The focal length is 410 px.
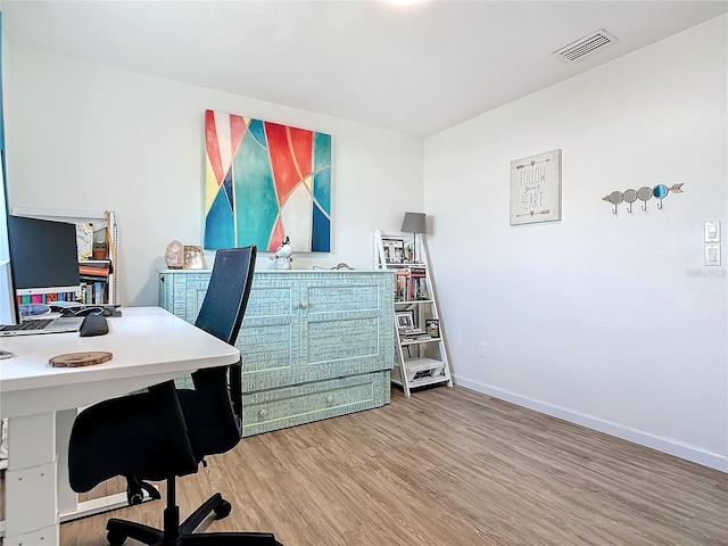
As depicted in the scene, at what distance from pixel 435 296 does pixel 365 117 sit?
1775mm

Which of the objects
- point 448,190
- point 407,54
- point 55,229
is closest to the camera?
point 55,229

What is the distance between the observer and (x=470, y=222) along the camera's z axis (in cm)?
363

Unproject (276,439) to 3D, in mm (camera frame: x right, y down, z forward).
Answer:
(-540, 1033, 2525)

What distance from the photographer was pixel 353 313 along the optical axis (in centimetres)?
300

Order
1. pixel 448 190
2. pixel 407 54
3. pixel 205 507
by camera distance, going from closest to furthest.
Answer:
1. pixel 205 507
2. pixel 407 54
3. pixel 448 190

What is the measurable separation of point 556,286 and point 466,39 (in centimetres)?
176

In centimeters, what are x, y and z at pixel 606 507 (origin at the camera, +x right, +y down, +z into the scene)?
(108, 104, 181)

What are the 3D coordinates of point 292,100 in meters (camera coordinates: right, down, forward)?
(-0.56, -1.35, 3.20)

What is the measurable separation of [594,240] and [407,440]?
5.90 feet

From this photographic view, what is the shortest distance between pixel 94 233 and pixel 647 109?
3.49m

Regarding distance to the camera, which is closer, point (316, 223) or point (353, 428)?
point (353, 428)

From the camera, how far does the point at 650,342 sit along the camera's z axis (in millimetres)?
2457

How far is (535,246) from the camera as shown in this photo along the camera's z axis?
3100 mm

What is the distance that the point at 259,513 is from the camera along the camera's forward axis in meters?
1.74

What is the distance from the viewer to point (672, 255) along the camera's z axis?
2.36 meters

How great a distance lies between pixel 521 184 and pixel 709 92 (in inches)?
47.1

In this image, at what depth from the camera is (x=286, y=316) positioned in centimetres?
271

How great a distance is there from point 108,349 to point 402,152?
334 cm

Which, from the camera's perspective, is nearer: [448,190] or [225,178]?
[225,178]

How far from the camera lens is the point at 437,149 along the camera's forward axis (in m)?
3.96

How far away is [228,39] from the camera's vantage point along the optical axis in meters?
2.33
